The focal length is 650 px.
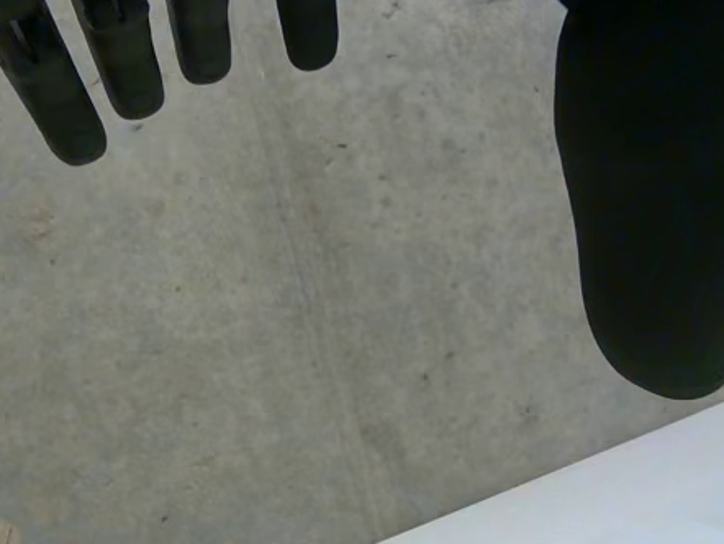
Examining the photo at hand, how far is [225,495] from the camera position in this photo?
640mm

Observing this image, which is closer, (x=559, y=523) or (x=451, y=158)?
(x=559, y=523)

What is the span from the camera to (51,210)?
612 millimetres

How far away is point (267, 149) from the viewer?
689mm

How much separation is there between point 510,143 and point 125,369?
20.07 inches

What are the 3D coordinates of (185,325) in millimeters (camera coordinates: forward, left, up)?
(643, 180, -54)

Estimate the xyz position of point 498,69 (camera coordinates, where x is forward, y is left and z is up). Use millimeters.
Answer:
(793, -164, 244)

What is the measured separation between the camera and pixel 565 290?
2.601ft

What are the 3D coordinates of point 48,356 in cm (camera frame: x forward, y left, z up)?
(59.8, 30.3, -8.1)

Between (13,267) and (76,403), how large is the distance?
0.473 ft

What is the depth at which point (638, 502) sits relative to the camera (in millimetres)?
615

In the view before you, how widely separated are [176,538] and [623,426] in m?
0.54

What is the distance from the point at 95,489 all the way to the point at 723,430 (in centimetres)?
68.3

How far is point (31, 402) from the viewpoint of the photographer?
589mm

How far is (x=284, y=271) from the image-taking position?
2.238ft

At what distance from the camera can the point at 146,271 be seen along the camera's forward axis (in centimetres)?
63.6

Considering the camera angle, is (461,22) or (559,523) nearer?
(559,523)

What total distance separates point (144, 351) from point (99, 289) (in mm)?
76

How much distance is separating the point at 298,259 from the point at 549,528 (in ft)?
1.18

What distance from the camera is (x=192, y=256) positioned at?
0.65 meters
